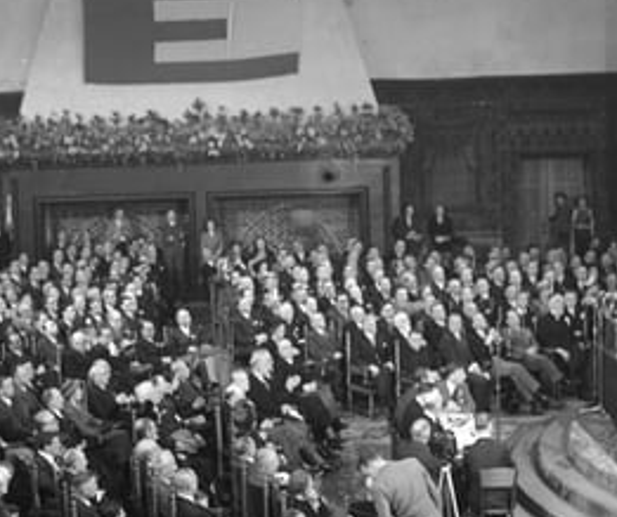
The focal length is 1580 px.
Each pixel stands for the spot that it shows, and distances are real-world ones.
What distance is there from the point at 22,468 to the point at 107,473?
115 cm

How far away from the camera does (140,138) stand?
25.4 meters

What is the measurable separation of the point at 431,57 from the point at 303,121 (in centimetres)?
294

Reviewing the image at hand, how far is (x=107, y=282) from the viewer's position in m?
21.8

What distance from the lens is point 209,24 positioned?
26.4 metres

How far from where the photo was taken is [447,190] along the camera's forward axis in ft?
88.9

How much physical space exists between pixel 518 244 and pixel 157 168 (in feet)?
20.8

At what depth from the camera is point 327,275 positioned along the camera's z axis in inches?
827

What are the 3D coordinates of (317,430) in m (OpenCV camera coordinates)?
(0.09, 1.72, 15.86)

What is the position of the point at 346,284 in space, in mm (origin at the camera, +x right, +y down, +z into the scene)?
(475, 327, 20127)

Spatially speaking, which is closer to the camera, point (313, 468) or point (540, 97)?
point (313, 468)

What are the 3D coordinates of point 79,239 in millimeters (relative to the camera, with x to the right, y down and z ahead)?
(-3724, -304, 25439)

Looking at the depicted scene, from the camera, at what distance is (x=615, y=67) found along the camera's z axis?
26963mm

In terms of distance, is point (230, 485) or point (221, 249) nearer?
point (230, 485)

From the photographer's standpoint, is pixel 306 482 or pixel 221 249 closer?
pixel 306 482

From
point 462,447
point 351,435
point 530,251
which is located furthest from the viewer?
point 530,251

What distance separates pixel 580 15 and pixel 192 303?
8.41m

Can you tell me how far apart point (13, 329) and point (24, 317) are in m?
0.41

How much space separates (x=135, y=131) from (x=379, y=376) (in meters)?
9.39

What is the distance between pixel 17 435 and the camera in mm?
14253

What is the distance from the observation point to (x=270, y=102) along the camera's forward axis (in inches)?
1041

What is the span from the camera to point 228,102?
26.5 metres

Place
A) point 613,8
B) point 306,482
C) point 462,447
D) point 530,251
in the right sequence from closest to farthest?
point 306,482 < point 462,447 < point 530,251 < point 613,8
